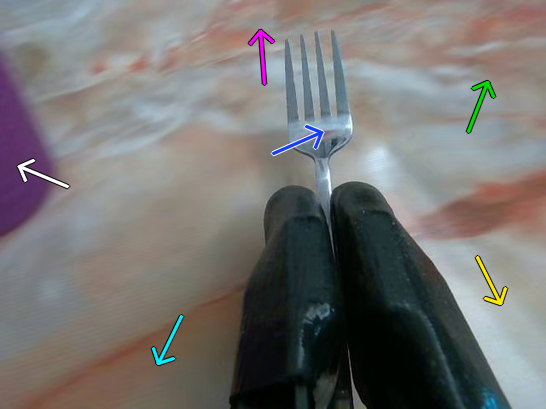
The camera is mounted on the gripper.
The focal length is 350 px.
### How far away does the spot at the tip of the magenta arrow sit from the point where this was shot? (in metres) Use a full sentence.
The image puts the spot at the tip of the magenta arrow at a depth of 0.192 m.

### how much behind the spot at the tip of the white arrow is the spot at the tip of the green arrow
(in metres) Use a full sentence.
Along the optical axis, the spot at the tip of the green arrow is offset behind the spot at the tip of the white arrow by 0.049 m.

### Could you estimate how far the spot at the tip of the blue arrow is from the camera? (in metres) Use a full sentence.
The estimated depth of the spot at the tip of the blue arrow from the camera is 0.128 m.

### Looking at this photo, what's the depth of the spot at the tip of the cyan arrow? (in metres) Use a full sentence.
The camera's distance to the spot at the tip of the cyan arrow comes out to 0.085 m.

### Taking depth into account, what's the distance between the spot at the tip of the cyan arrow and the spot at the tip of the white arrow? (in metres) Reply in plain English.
Straight-line distance, the spot at the tip of the cyan arrow to the spot at the tip of the white arrow: 0.077 m.

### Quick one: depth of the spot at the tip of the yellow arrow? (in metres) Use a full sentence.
The scene depth at the spot at the tip of the yellow arrow is 0.093 m.

